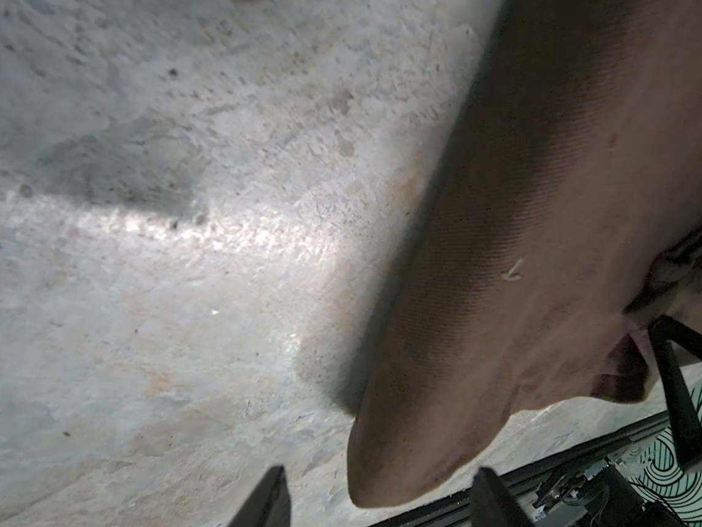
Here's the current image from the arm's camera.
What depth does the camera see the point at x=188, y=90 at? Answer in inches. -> 3.8 inches from the camera.
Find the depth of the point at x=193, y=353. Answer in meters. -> Around 0.142 meters.
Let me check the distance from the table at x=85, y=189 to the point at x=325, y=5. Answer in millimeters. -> They're about 69 millimeters apart.
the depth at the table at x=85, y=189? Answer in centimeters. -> Roughly 10.0 centimeters from the viewpoint.
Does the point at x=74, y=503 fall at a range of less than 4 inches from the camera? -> No
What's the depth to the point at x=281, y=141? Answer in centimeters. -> 11.3 centimeters or so.
